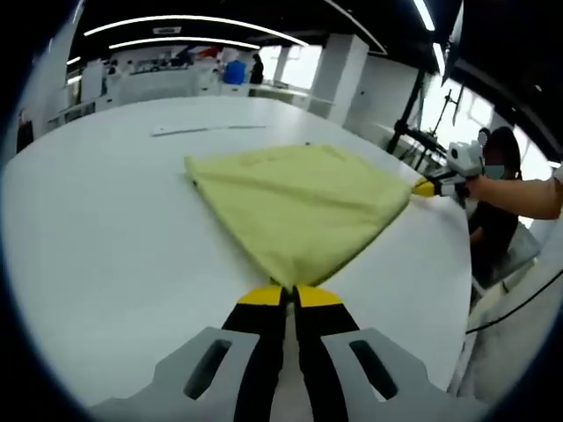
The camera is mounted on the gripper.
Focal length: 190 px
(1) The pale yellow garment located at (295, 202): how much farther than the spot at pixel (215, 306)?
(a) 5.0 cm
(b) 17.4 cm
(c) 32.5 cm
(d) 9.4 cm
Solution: d
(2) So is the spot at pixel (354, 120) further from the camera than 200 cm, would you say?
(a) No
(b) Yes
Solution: b
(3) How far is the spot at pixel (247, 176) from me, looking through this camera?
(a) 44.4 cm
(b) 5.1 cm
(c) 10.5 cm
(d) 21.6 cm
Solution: d
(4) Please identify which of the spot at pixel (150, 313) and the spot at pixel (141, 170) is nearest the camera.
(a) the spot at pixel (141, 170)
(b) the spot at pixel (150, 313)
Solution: b
